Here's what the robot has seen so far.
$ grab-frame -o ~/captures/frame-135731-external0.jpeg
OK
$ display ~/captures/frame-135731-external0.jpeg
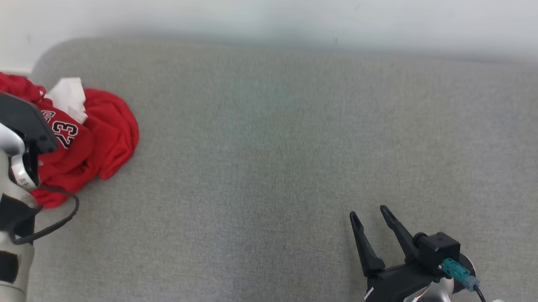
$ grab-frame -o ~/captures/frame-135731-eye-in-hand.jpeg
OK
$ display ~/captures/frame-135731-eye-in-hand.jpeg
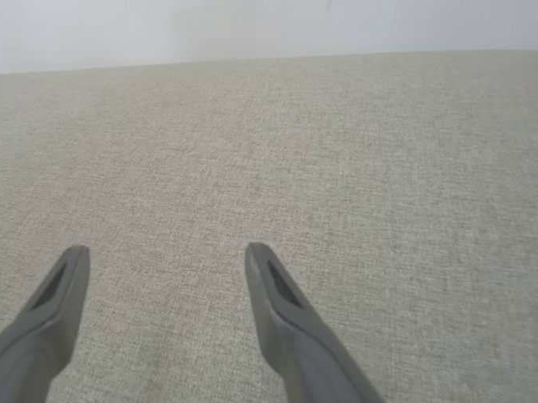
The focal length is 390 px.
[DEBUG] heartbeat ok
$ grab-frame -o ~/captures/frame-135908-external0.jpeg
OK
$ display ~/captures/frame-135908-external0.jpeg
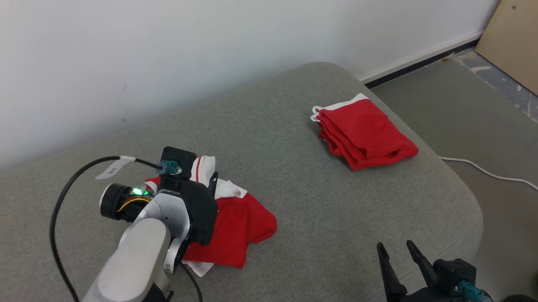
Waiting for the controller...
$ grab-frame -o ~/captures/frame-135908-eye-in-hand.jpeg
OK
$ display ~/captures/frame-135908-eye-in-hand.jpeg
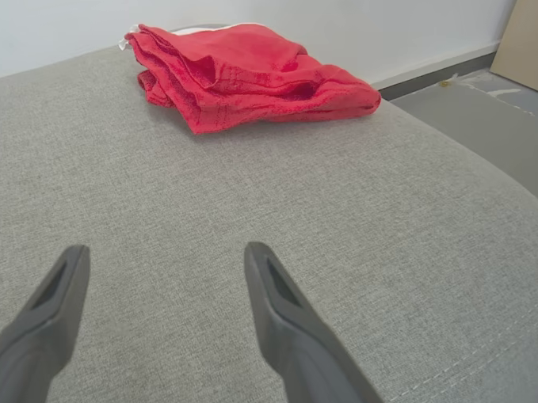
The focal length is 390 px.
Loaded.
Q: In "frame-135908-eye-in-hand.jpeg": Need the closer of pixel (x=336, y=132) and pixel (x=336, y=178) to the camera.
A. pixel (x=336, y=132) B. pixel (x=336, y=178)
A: B
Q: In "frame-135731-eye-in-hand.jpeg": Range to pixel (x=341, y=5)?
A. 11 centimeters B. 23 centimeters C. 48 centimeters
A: C
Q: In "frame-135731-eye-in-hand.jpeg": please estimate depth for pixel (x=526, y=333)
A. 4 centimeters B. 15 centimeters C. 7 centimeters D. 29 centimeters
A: B
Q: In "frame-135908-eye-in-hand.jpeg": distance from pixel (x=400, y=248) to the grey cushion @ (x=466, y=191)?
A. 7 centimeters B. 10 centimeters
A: A
